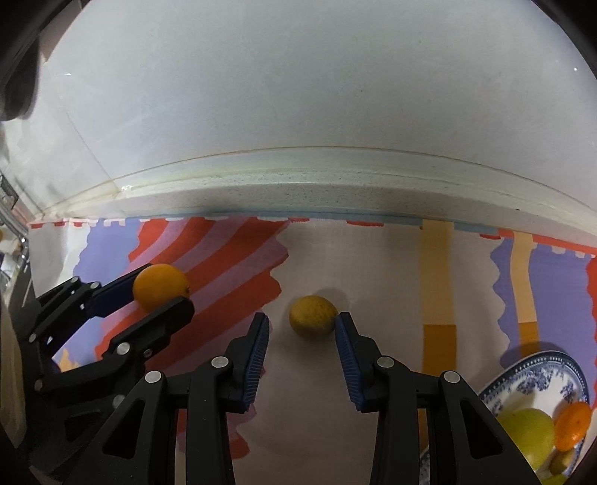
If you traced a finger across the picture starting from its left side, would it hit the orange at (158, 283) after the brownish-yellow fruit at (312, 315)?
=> no
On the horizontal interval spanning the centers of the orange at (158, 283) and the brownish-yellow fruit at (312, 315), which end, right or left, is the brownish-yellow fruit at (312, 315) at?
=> right
